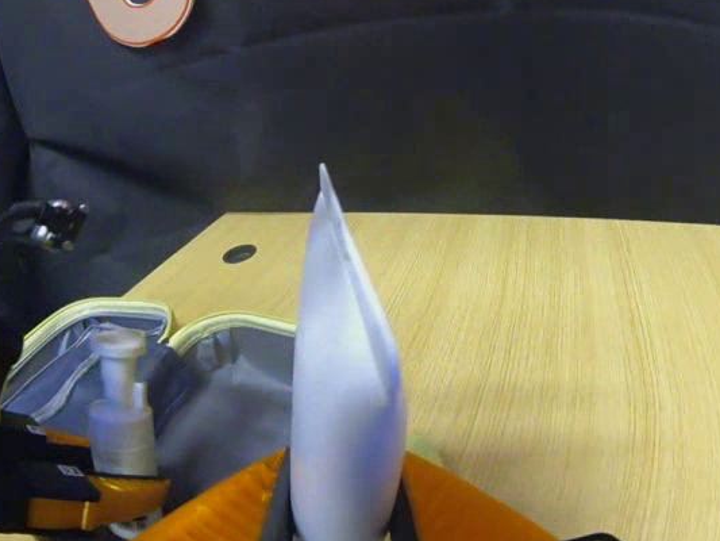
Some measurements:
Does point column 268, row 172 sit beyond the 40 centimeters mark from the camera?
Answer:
yes
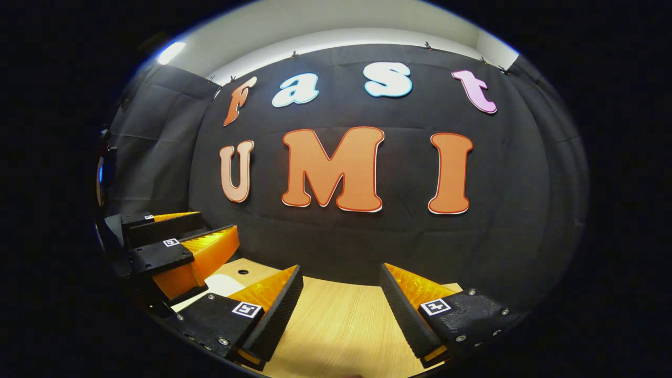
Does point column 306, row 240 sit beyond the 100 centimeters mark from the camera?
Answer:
no
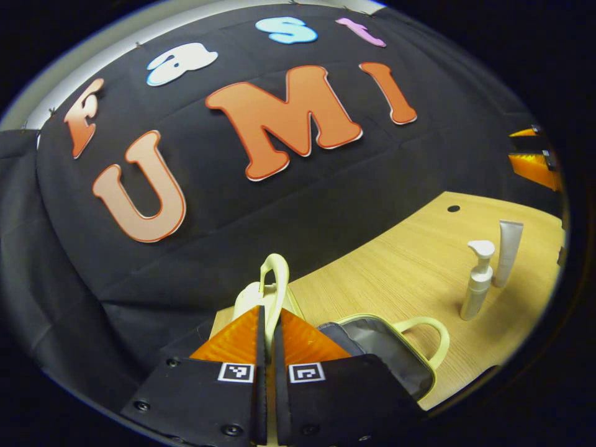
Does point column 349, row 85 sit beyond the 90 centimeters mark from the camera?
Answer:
no
